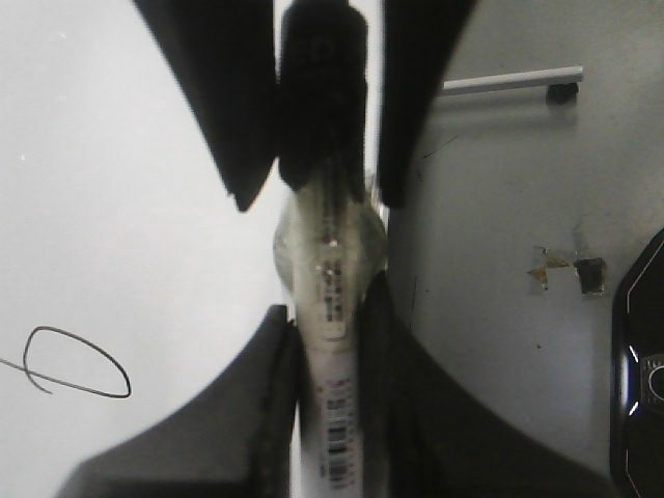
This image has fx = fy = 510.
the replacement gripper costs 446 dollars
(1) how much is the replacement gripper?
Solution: 446 dollars
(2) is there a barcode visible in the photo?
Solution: yes, there is
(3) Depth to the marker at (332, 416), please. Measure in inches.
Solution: 4.4 inches
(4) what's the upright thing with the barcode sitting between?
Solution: the dark gripper fingers
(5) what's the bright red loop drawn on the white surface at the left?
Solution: it's not red, it's a thin dark loop
